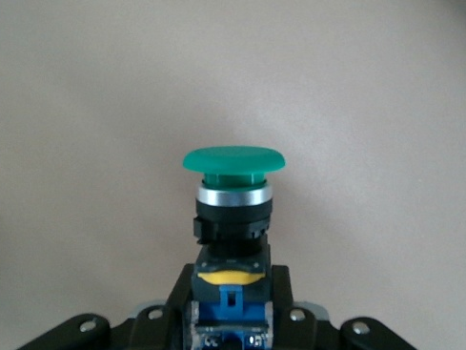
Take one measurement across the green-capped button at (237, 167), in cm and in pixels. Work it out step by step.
Actual size ≈ 3.5 cm
Edges: (186, 167), (280, 167)
Size in pixels = 280 − 186 = 94 px
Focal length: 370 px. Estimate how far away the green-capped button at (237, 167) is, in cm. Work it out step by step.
Distance = focal length × actual size ÷ size in pixels = 370 × 3.5 ÷ 94 = 13.8 cm
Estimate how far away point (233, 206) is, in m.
0.133
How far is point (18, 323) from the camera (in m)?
0.357
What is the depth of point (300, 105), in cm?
34.5
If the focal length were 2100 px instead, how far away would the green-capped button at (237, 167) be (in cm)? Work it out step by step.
Distance = focal length × actual size ÷ size in pixels = 2100 × 3.5 ÷ 94 = 78.2 cm
